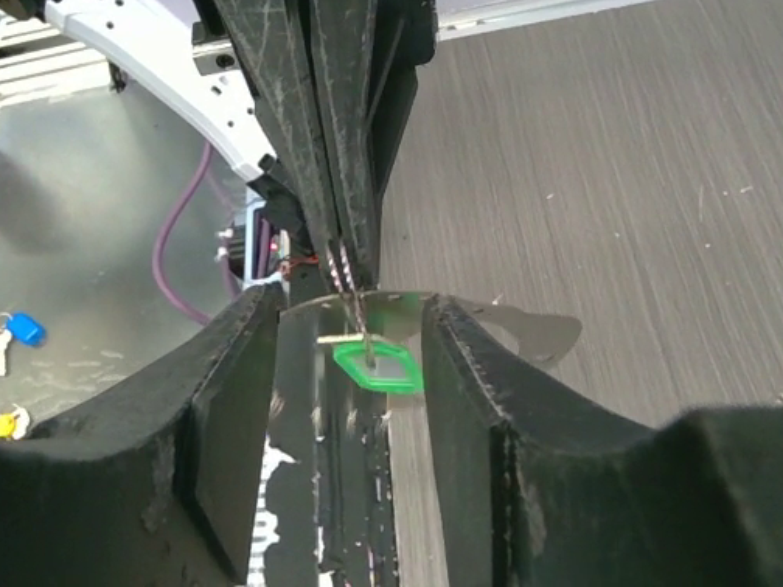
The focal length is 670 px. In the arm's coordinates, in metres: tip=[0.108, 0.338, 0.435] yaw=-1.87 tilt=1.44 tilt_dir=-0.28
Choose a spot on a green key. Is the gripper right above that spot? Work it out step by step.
Green key: at (393, 376)
Spot straight below the gripper: (372, 359)
Offset right in the image ≈ 0.005 m
Offset up in the image ≈ -0.005 m
Image right, in the arm's axes = (cos(yaw), sin(yaw)) = (cos(-1.87), sin(-1.87)) = (-0.295, -0.956)
Image up, in the arm's axes = (-sin(yaw), cos(yaw)) = (0.956, -0.295)
Move = offset right × image right + offset up × image up = 0.005 × (-0.295, -0.956) + (-0.005) × (0.956, -0.295) = (-0.006, -0.003) m
Target = tip + move = (0.108, 0.338) + (-0.006, -0.003) = (0.102, 0.335) m
Length of the move = √((-0.006)² + (-0.003)²) = 0.007 m
Lined up (within 0.02 m)? 0.007 < 0.02, so yes
